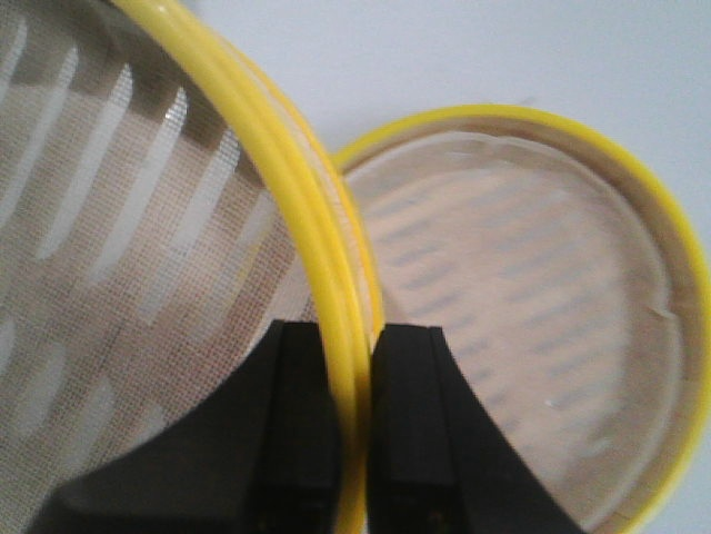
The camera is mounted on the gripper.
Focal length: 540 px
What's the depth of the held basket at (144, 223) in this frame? 15.3 centimeters.
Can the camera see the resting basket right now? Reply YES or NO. YES.
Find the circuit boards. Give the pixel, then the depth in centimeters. I can't tell, because I don't see any circuit boards.
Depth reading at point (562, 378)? 26.7 centimeters.
